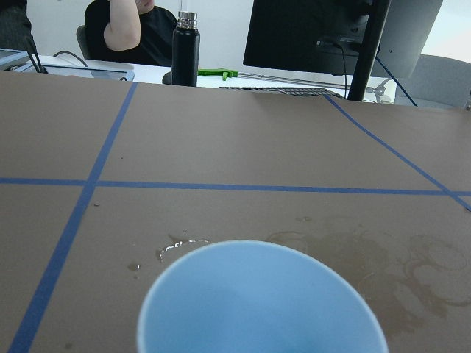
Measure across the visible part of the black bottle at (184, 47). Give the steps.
Actual size ≈ 6.8 cm
Edge pixels: (172, 47), (198, 49)
Apparent size = √((198 − 172)² + (49 − 47)²) = 26 px
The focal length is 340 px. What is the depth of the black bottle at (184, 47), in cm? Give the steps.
Depth = focal length × actual size ÷ apparent size = 340 × 6.8 ÷ 26 = 88.9 cm
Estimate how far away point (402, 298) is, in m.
0.240
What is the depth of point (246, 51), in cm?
78.2
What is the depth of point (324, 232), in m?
0.299
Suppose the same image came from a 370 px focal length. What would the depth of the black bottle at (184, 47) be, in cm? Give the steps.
Depth = focal length × actual size ÷ apparent size = 370 × 6.8 ÷ 26 = 96.8 cm
